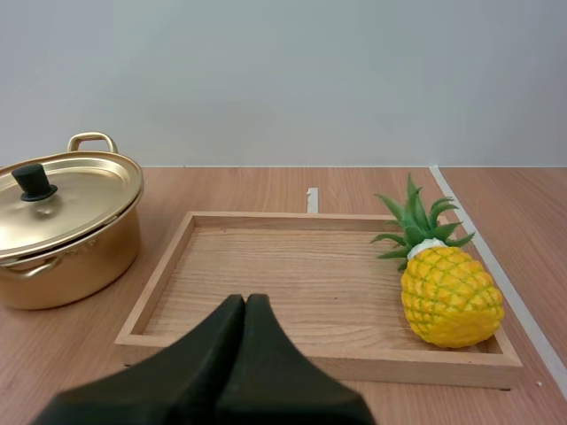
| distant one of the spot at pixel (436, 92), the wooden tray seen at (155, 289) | spot at pixel (436, 92) |
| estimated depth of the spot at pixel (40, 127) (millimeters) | 477 |
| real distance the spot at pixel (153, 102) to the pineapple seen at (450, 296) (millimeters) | 411 |
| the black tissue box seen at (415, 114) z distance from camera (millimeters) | black tissue box not visible |
